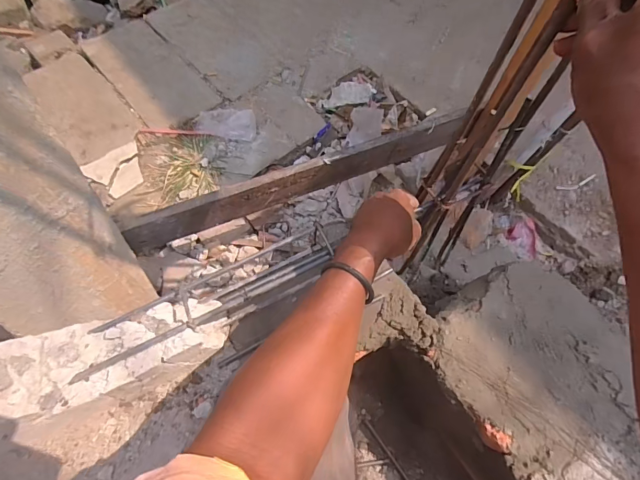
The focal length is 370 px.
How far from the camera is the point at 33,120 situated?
377 millimetres

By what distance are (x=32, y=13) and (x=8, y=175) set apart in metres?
0.897

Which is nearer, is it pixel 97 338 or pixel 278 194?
pixel 97 338

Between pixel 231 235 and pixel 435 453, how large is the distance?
21.56 inches

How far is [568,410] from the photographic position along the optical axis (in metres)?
0.476

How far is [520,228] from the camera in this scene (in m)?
0.878

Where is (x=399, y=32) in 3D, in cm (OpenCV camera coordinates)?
(22.3, -58.5, 104.9)

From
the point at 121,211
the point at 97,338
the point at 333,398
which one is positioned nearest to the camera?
the point at 333,398

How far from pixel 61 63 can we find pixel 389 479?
3.897 ft

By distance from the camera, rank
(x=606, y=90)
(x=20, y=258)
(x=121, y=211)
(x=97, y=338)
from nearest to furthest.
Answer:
(x=606, y=90)
(x=97, y=338)
(x=20, y=258)
(x=121, y=211)

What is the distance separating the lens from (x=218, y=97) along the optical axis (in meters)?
0.924

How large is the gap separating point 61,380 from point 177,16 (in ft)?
3.251

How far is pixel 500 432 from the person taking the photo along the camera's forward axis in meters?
0.465

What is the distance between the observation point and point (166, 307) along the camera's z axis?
0.432 m

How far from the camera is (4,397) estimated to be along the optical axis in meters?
0.325

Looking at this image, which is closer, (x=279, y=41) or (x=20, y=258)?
(x=20, y=258)

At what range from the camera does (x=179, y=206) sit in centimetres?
57.3

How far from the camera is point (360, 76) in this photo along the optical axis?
3.272 ft

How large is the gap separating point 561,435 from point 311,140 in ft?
2.387

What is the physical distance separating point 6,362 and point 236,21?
3.201 ft

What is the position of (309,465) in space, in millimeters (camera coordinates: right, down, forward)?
(-8, 167, 277)

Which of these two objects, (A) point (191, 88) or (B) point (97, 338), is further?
(A) point (191, 88)

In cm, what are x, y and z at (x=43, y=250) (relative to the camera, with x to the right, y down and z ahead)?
(-33.8, 1.3, 45.6)
